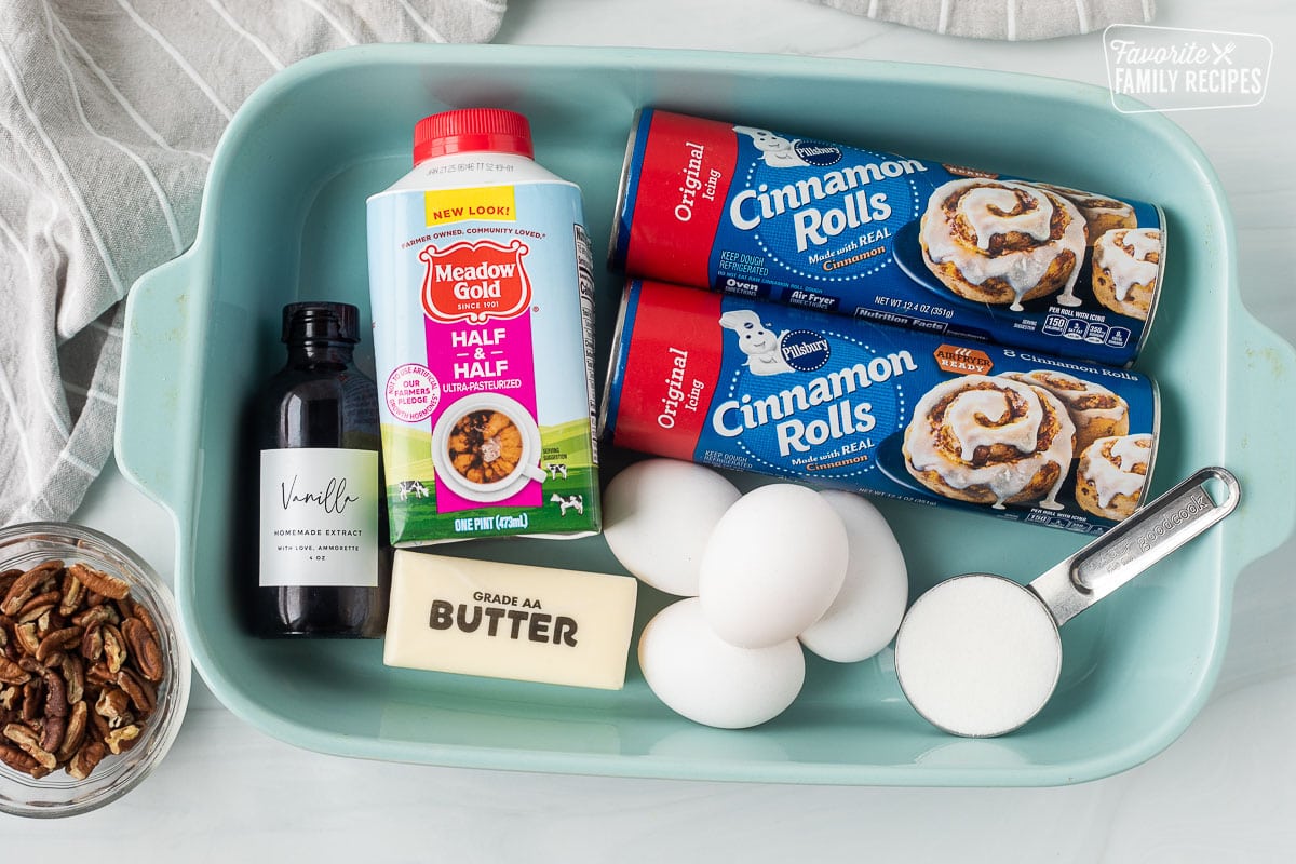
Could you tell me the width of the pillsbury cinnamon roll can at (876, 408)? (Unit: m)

Around 0.056 meters across.

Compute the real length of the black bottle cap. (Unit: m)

Around 0.025 meters, longest side.

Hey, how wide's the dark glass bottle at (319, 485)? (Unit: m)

0.040 meters wide.

